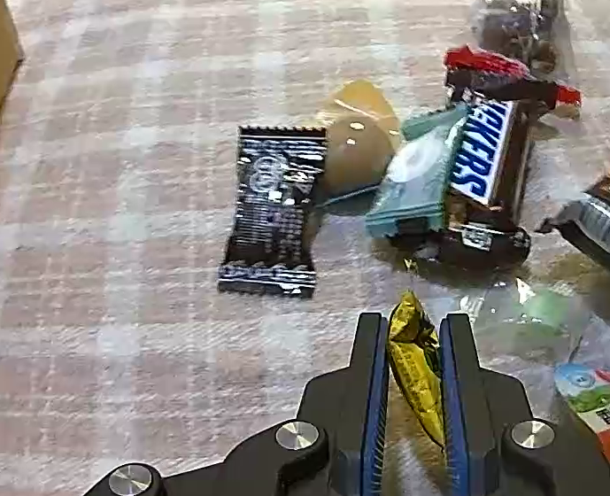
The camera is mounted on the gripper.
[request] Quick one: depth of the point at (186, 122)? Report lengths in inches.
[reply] Close to 7.6 in.
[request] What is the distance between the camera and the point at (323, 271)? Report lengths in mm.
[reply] Its depth is about 160 mm.
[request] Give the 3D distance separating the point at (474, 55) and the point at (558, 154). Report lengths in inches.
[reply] I get 1.9 in.
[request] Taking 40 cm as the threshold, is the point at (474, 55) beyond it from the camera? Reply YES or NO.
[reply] NO
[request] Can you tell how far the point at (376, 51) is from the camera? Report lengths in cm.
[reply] The camera is 21.2 cm from the point at (376, 51).
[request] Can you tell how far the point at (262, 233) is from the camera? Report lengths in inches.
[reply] Maybe 6.2 in.
